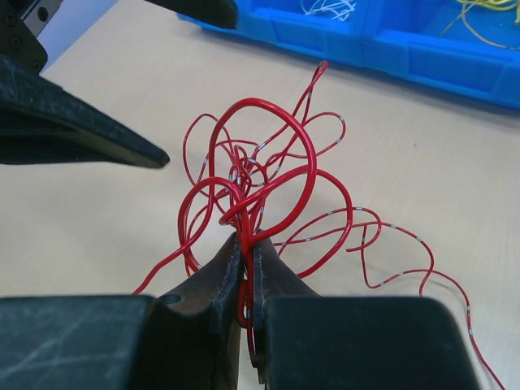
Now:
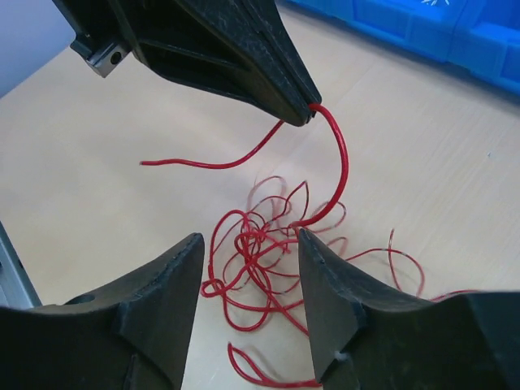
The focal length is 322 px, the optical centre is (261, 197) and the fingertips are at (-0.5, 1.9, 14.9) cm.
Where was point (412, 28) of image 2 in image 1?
[328, 42]
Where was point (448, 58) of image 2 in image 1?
[364, 64]
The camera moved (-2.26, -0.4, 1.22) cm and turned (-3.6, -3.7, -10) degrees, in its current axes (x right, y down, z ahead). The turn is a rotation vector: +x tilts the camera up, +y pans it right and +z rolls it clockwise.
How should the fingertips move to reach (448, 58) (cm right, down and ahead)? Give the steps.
In image 1: (364, 64)
Lens distortion: small
Corrected for the turn = (364, 64) rotated by (3.6, 3.7, 10) degrees = (415, 59)
Parallax in x = 415 − 448 = -33 px
Pixels from centre = 415 − 261 = 154 px
Depth = (focal length × move right − pixels from centre × move ahead) / parallax = (322 × (-2.26) − 154 × 1.22) / (-33) = (-727.72 − 187.88) / (-33) = -915.6 / (-33) = 27.7 cm
Right of the camera ≈ 16.2 cm
Down from the camera ≈ -12.2 cm
Offset = (right, down, depth) − fingertips = (16.2, -12.2, 27.7) − (-0.5, 1.9, 14.9) = (16.7, -14.1, 12.8) cm
Between the fingers? no
